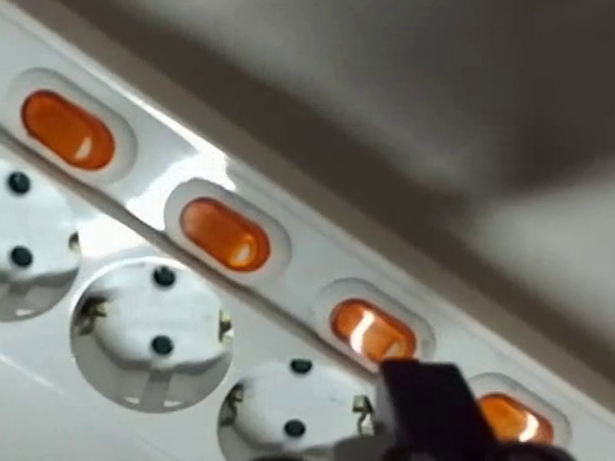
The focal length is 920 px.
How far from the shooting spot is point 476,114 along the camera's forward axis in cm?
23.5

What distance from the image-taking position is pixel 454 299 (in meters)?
0.212

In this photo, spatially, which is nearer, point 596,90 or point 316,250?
point 316,250

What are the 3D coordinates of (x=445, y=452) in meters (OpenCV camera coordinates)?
(0.020, 0.032, 0.131)

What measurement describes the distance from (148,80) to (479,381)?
102 millimetres

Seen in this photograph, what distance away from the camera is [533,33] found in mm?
230

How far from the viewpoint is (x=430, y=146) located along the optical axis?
238 mm

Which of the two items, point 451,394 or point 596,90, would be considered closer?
point 451,394

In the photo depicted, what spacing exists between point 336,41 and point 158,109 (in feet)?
0.184

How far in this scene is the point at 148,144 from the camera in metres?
0.196

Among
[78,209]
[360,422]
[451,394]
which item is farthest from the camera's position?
[360,422]

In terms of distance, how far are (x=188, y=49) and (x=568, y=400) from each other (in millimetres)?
124

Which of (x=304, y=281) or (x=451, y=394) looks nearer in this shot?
(x=451, y=394)

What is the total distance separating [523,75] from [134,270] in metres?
0.106

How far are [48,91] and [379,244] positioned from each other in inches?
3.13

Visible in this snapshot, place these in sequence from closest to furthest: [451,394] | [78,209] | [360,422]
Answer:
[451,394] < [78,209] < [360,422]

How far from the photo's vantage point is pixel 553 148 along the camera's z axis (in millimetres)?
238

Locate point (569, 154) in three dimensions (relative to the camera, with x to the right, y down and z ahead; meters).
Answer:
(0.066, -0.019, 0.238)

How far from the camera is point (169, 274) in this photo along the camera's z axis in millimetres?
216

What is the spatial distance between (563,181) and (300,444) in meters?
0.095

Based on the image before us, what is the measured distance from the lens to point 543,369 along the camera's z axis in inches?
8.33

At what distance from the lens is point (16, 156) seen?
7.66 inches

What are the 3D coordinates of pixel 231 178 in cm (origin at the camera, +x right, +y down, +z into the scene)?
(-1.6, -1.1, 19.8)
